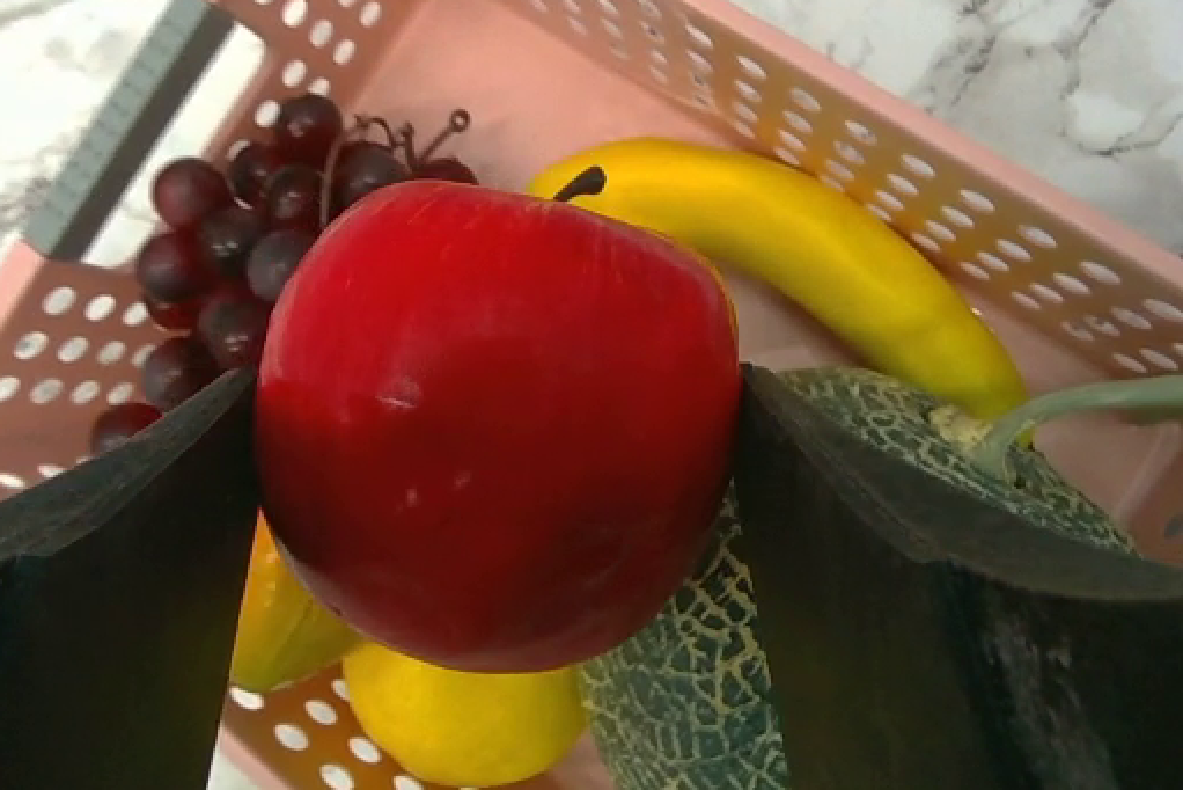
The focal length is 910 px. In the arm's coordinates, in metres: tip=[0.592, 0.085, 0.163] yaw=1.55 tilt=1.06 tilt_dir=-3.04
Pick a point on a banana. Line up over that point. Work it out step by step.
Banana: at (811, 253)
Going straight down, the gripper lands at: (503, 391)
Gap right in the image ≈ 0.058 m
Gap up in the image ≈ 0.039 m
Image right, in the arm's axes = (cos(yaw), sin(yaw)) = (cos(1.55), sin(1.55)) = (0.021, 1.000)
Image up, in the arm's axes = (-sin(yaw), cos(yaw)) = (-1.000, 0.021)
Move = gap right × image right + gap up × image up = 0.058 × (0.021, 1.000) + 0.039 × (-1.000, 0.021) = (-0.038, 0.059) m
New position = tip + move = (0.592, 0.085) + (-0.038, 0.059) = (0.554, 0.144) m
Length of the move = √((-0.038)² + 0.059²) = 0.070 m
Lined up before moving (within 0.02 m)? 0.070 ≥ 0.02, so no
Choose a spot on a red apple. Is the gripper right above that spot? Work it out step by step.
Red apple: at (487, 420)
Going straight down, the gripper lands at: (503, 391)
Gap right in the image ≈ 0.008 m
Gap up in the image ≈ -0.006 m
Image right, in the arm's axes = (cos(yaw), sin(yaw)) = (cos(1.55), sin(1.55)) = (0.021, 1.000)
Image up, in the arm's axes = (-sin(yaw), cos(yaw)) = (-1.000, 0.021)
Move = gap right × image right + gap up × image up = 0.008 × (0.021, 1.000) + (-0.006) × (-1.000, 0.021) = (0.006, 0.008) m
New position = tip + move = (0.592, 0.085) + (0.006, 0.008) = (0.598, 0.093) m
Length of the move = √(0.006² + 0.008²) = 0.010 m
Lined up (within 0.02 m)? 0.010 < 0.02, so yes
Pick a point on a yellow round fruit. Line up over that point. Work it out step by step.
Yellow round fruit: at (454, 721)
Going straight down, the gripper lands at: (503, 391)
Gap right in the image ≈ -0.029 m
Gap up in the image ≈ -0.073 m
Image right, in the arm's axes = (cos(yaw), sin(yaw)) = (cos(1.55), sin(1.55)) = (0.021, 1.000)
Image up, in the arm's axes = (-sin(yaw), cos(yaw)) = (-1.000, 0.021)
Move = gap right × image right + gap up × image up = -0.029 × (0.021, 1.000) + (-0.073) × (-1.000, 0.021) = (0.072, -0.031) m
New position = tip + move = (0.592, 0.085) + (0.072, -0.031) = (0.664, 0.054) m
Length of the move = √(0.072² + (-0.031)²) = 0.078 m
Lined up before moving (within 0.02 m)? 0.078 ≥ 0.02, so no
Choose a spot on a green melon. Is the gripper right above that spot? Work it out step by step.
Green melon: at (723, 684)
Going straight down, the gripper lands at: (503, 391)
Gap right in the image ≈ 0.033 m
Gap up in the image ≈ -0.050 m
Image right, in the arm's axes = (cos(yaw), sin(yaw)) = (cos(1.55), sin(1.55)) = (0.021, 1.000)
Image up, in the arm's axes = (-sin(yaw), cos(yaw)) = (-1.000, 0.021)
Move = gap right × image right + gap up × image up = 0.033 × (0.021, 1.000) + (-0.050) × (-1.000, 0.021) = (0.051, 0.032) m
New position = tip + move = (0.592, 0.085) + (0.051, 0.032) = (0.643, 0.117) m
Length of the move = √(0.051² + 0.032²) = 0.060 m
Lined up (within 0.02 m)? 0.060 ≥ 0.02, so no
